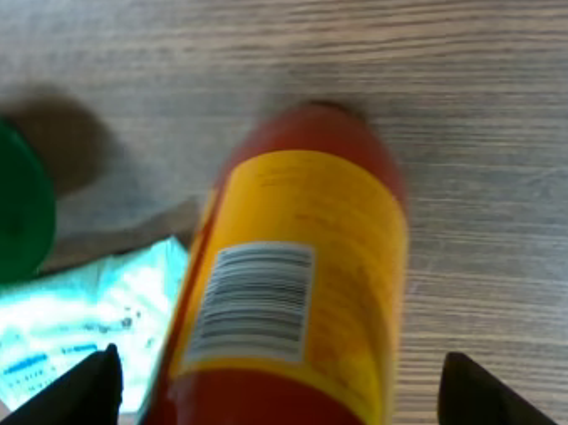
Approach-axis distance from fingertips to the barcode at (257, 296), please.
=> ~1.5 centimetres
